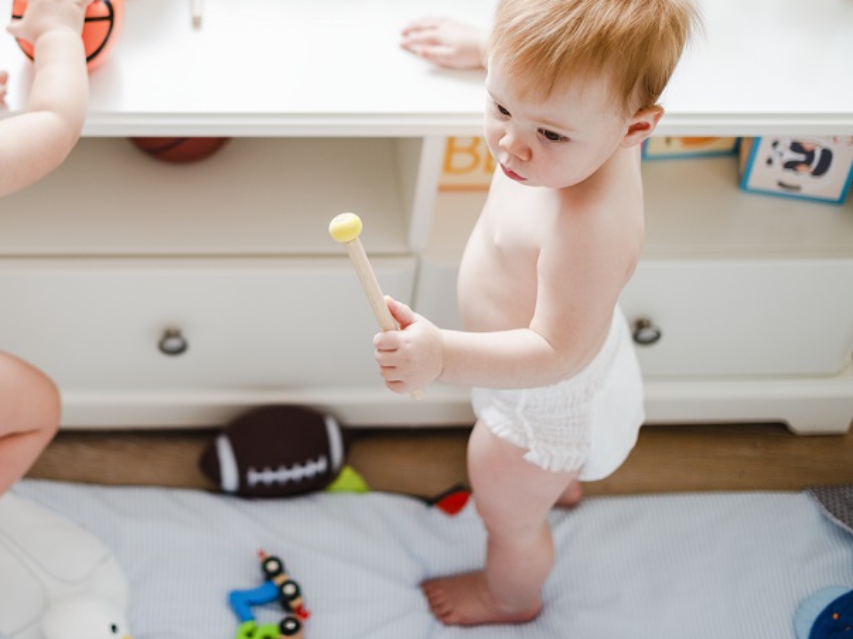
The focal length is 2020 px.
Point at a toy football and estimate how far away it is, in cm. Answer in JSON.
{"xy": [276, 453], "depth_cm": 202.9}
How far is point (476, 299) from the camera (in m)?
1.76
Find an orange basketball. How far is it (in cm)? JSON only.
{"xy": [95, 13], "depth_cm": 179.2}
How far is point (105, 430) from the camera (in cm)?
213.5
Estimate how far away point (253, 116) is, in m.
1.79
